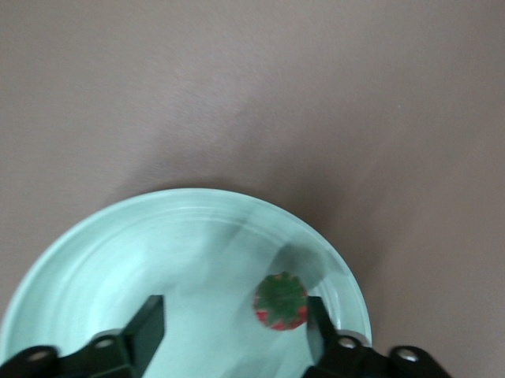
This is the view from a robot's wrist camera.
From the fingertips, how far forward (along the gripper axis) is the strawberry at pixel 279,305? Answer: Along the tool axis, the strawberry at pixel 279,305 sits beyond the tool tip by 0.8 cm.
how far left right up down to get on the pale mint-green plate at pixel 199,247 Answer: Pointing the fingers straight at the pale mint-green plate at pixel 199,247 calls for a shift of 2.2 cm left and 2.9 cm up.
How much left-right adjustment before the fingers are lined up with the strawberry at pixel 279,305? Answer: Centering the tool tip on the strawberry at pixel 279,305 calls for a sideways translation of 2.4 cm right.
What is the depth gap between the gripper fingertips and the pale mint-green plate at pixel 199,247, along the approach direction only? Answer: In the gripper's forward direction, the gap from the tips to the pale mint-green plate at pixel 199,247 measures 1.7 cm.
